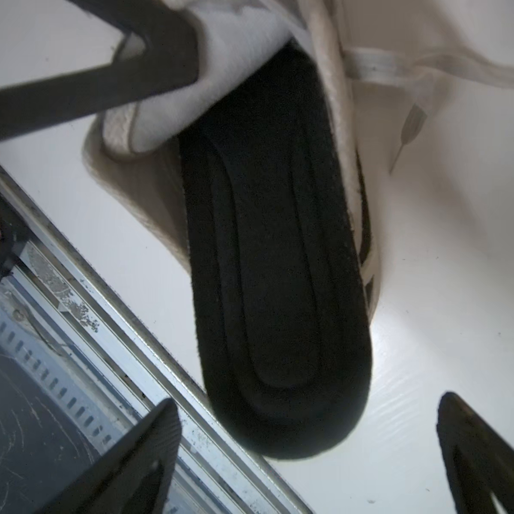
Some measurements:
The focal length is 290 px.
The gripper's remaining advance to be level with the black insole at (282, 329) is 0.6 inches.
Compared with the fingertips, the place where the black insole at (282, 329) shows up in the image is higher.
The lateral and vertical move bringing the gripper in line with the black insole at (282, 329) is 0.2 inches left and 0.9 inches up.
